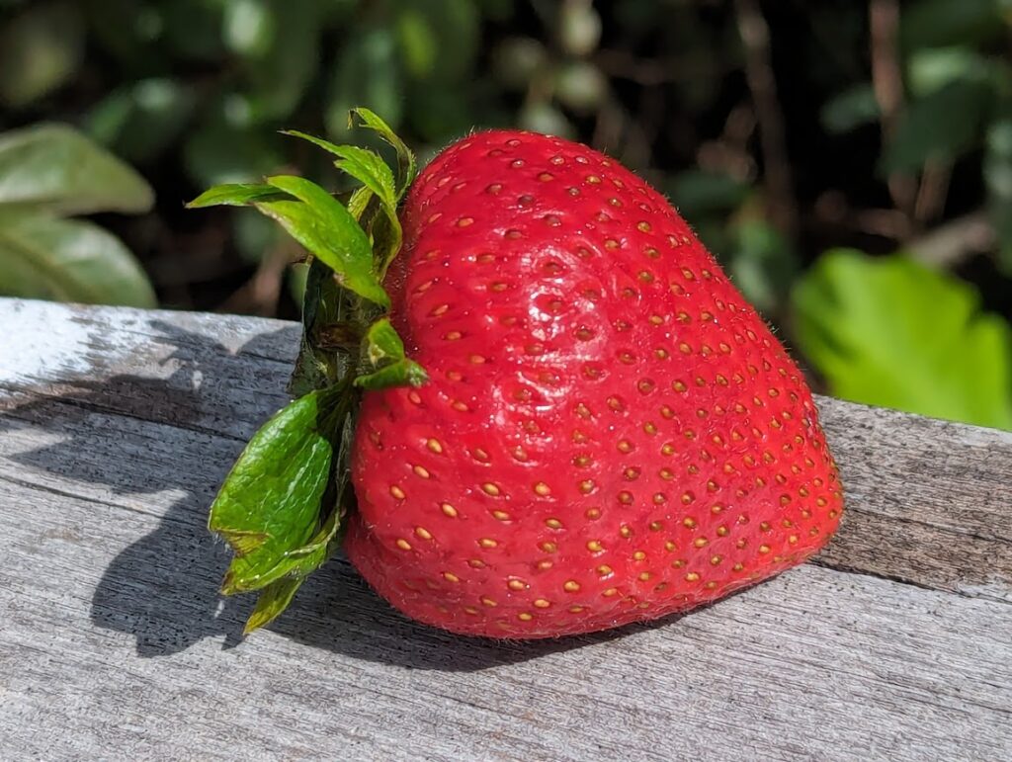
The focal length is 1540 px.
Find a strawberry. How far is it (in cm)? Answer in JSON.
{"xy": [519, 402], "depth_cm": 11.7}
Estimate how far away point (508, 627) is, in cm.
12.6
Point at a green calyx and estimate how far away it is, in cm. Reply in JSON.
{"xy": [328, 372], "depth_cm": 12.1}
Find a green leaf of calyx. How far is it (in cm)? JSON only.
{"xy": [281, 492], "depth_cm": 11.6}
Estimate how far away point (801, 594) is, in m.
0.137
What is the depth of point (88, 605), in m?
0.136
